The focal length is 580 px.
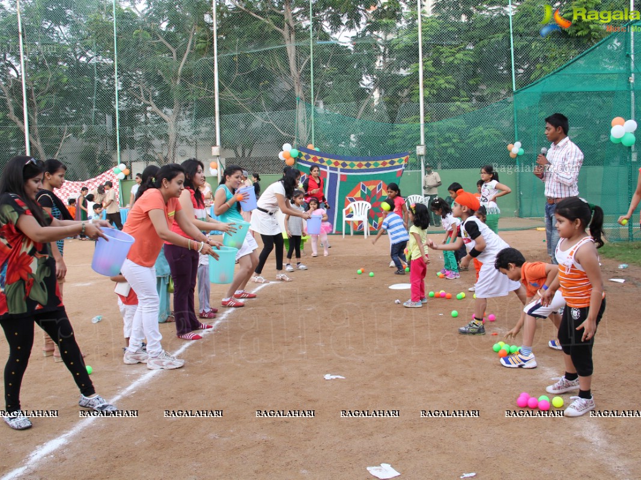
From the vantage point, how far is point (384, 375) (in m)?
4.72

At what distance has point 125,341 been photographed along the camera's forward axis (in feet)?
18.8

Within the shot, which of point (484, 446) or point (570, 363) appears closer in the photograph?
point (484, 446)

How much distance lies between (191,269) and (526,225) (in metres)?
12.3

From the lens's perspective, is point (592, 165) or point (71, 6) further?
point (71, 6)

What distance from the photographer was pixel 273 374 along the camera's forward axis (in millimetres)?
4868

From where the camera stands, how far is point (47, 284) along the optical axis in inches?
154

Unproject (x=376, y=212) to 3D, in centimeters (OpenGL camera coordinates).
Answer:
(155, 75, -1590)

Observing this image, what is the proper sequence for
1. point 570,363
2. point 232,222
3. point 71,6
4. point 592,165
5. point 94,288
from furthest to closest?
point 71,6
point 592,165
point 94,288
point 232,222
point 570,363

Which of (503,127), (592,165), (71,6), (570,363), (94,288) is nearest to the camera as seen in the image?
(570,363)

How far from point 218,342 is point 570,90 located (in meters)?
11.4

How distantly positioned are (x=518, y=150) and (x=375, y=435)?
1390cm

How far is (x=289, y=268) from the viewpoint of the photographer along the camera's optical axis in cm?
1013

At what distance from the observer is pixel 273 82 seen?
18942 millimetres

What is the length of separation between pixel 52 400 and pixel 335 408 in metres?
2.16

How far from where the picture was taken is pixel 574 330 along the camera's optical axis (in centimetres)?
383

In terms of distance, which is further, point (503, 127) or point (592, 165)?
point (503, 127)

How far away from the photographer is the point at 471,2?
64.0 feet

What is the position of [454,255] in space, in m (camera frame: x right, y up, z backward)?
(2.09, -0.24, -9.04)

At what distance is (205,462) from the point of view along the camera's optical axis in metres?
3.35

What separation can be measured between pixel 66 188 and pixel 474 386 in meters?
18.6

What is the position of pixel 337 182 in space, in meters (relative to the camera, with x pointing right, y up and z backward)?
(0.46, 1.60, -16.03)

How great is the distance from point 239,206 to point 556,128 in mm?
4083
